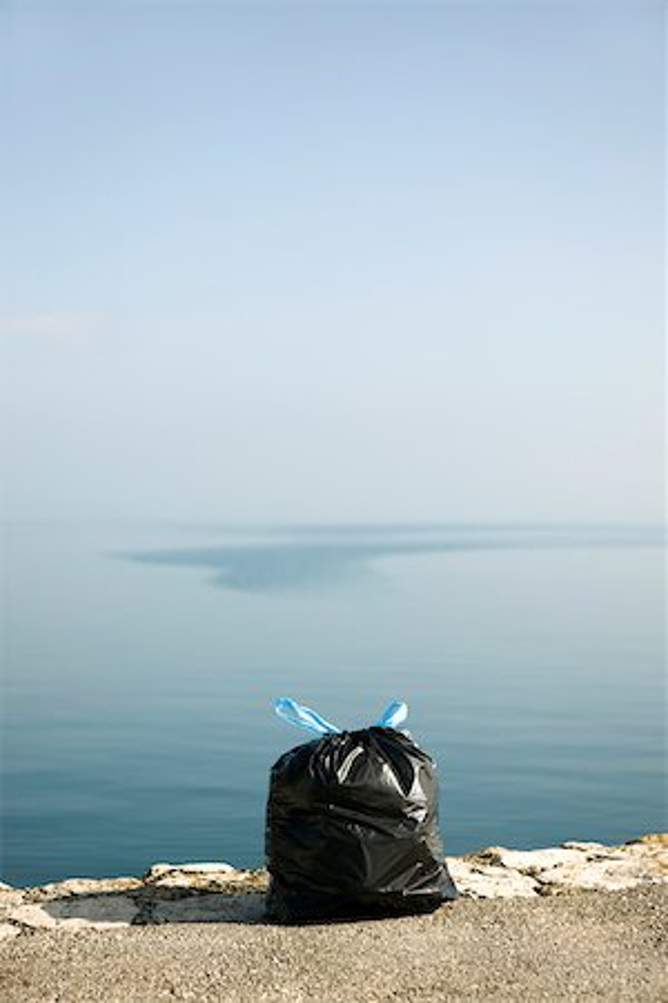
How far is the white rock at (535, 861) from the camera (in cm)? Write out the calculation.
Edges: (478, 859), (578, 859)
Actual span ≈ 36.0 cm
Span in the image = 578 − 478 = 100 px
Focal length ≈ 1500 px
Depth = focal length × actual span / span in the image = 1500 × 36.0 / 100 = 540.0 cm
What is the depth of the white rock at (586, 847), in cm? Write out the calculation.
Edges: (560, 844), (607, 848)
Actual span ≈ 18.0 cm
Span in the image = √((607 − 560)² + (848 − 844)²) = 47 px
Depth = focal length × actual span / span in the image = 1500 × 18.0 / 47 = 574.5 cm
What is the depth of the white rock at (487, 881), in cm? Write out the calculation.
Edges: (448, 869), (538, 887)
Actual span ≈ 31.0 cm
Span in the image = √((538 − 448)² + (887 − 869)²) = 92 px
Depth = focal length × actual span / span in the image = 1500 × 31.0 / 92 = 505.4 cm
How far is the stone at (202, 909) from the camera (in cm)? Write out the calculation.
Edges: (154, 910), (264, 908)
Actual span ≈ 35.8 cm
Span in the image = √((264 − 154)² + (910 − 908)²) = 110 px
Depth = focal length × actual span / span in the image = 1500 × 35.8 / 110 = 488.2 cm
